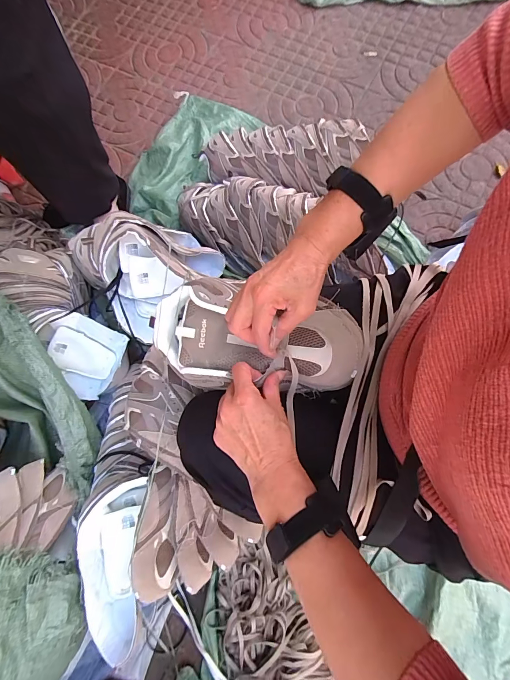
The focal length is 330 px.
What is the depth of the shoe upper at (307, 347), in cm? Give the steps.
Edge pixels: (154, 333), (362, 335)
Physical size ≈ 25.7 cm
Apparent size = √((362 − 154)² + (335 − 333)²) = 208 px
Distance = focal length × physical size / apparent size = 330 × 25.7 / 208 = 40.8 cm
